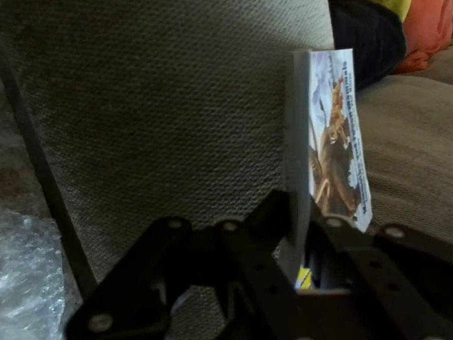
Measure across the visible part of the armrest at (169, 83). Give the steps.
Actual span ~ 23.6 cm
Edge pixels: (23, 138), (330, 24)
Span in pixels = sqrt((330 - 23)**2 + (138 - 24)**2) = 327 px
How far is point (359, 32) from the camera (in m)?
0.582
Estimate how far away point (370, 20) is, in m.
0.629
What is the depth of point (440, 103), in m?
0.592
